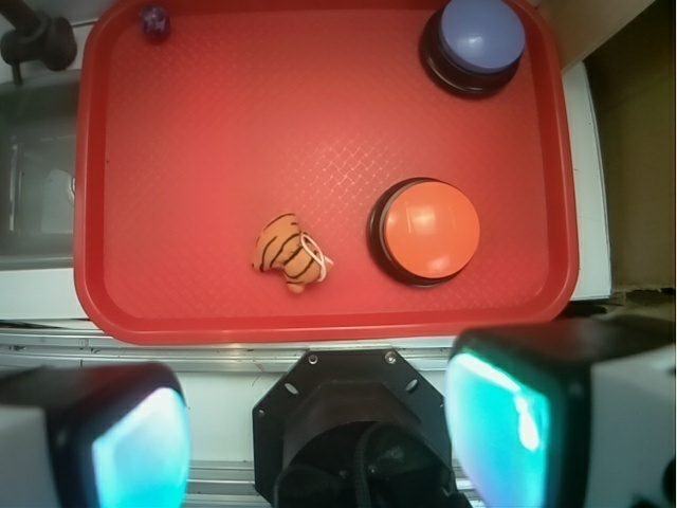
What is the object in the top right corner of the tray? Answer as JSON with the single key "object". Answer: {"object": "blue-topped push button"}
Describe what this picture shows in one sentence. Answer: A red tray seen from above holds a small orange toy with black stripes, an orange push button, a blue-topped push button and a small dark purple ball, with parts of a gripper visible at the bottom.
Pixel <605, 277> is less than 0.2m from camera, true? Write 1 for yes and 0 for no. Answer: 0
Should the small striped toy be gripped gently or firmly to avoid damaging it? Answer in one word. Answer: Gently
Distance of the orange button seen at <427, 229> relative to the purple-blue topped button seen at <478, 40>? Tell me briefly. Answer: About 0.162m.
